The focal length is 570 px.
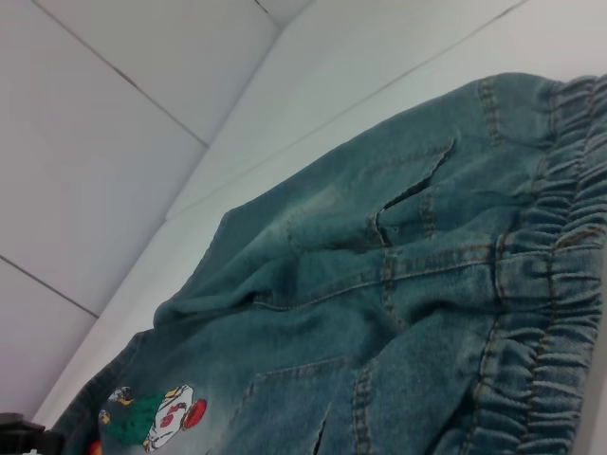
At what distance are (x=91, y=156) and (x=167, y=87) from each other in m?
0.213

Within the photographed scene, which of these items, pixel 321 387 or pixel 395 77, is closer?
pixel 321 387

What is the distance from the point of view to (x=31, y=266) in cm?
89.1

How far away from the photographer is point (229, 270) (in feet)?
1.762

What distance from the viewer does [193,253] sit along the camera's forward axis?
75.2cm

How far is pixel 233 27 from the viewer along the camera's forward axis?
1225mm

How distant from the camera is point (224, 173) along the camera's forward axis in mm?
901

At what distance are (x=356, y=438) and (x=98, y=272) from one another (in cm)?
78.0

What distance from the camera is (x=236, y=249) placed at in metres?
0.605

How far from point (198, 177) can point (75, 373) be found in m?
0.383

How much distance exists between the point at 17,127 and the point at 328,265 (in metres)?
0.732

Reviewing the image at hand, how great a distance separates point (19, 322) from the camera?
34.10 inches

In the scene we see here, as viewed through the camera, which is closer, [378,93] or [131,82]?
[378,93]

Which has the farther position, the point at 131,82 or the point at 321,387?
the point at 131,82

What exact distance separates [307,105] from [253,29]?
56.1cm

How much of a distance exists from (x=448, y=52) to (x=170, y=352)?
38.8cm

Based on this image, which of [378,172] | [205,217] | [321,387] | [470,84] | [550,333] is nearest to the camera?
[550,333]

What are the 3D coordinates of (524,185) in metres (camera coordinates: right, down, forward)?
(0.105, -0.021, 0.282)

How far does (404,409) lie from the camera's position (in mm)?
252

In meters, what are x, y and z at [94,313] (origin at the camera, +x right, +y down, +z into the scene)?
(-0.347, 0.137, 0.936)

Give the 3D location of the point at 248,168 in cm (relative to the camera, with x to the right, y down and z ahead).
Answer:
(-8.4, -8.5, 80.7)

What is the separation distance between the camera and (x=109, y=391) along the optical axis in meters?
0.586

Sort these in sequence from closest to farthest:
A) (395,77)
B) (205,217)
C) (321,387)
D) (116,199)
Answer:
(321,387) → (395,77) → (205,217) → (116,199)
